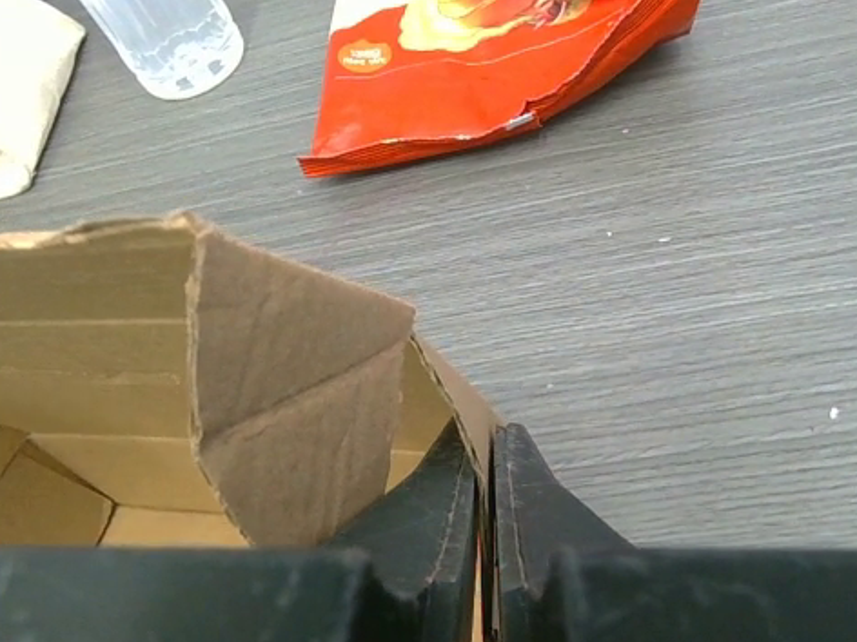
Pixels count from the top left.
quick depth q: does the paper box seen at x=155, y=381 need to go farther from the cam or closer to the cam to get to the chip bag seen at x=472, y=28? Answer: farther
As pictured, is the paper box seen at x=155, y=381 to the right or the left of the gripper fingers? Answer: left
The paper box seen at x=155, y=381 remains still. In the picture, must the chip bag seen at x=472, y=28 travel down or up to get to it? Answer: down
